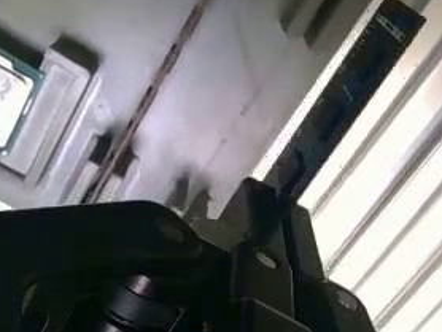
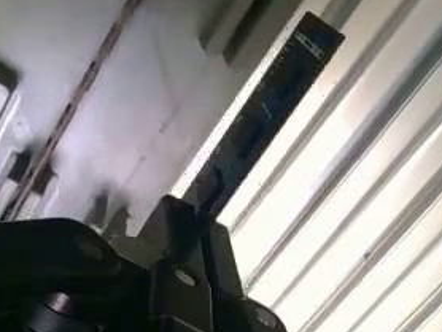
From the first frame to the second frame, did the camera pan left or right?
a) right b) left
a) right
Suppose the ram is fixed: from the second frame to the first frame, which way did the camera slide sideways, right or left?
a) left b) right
a) left
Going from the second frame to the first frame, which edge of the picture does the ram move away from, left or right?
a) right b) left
b) left
